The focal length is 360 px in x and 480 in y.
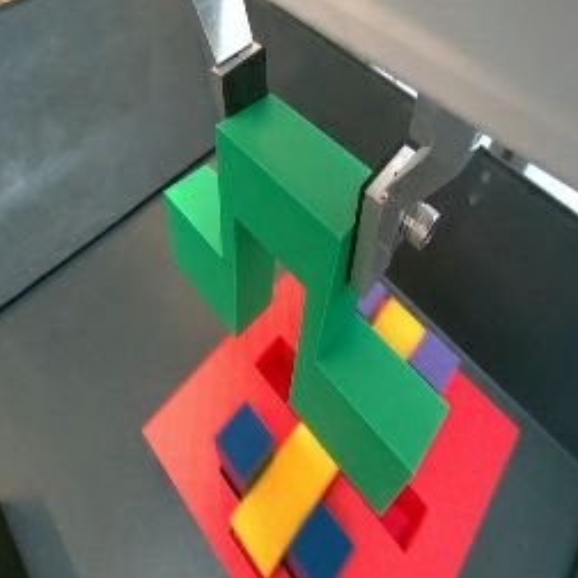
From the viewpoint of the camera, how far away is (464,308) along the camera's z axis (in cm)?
38.9

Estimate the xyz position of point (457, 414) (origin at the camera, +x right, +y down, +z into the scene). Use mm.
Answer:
(148, 83, 316)

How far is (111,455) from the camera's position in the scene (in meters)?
0.33

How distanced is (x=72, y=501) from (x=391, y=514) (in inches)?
11.23

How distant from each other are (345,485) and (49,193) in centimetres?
40.1

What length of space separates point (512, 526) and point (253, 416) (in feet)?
0.86

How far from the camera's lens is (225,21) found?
13.3 centimetres

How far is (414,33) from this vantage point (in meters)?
0.07

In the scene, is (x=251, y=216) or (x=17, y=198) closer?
(x=251, y=216)

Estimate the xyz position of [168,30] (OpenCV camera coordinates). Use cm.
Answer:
(-16.4, -26.4, 48.0)

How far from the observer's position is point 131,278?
420 millimetres

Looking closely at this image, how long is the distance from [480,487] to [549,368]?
12.8cm

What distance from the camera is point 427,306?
41.9 cm

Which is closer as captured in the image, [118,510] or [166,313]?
[118,510]

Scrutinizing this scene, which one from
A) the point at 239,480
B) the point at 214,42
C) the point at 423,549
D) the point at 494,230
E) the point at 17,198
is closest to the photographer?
the point at 214,42

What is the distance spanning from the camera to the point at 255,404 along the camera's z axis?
1.015 feet

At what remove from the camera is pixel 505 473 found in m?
0.35

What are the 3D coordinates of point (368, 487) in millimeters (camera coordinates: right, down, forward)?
(37, 69, 167)

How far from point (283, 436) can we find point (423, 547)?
0.12m

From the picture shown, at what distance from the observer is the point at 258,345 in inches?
13.12

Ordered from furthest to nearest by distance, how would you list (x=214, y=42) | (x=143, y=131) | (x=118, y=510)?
(x=143, y=131) > (x=118, y=510) > (x=214, y=42)

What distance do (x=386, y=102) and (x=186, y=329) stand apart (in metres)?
0.28

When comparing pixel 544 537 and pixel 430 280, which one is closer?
pixel 544 537
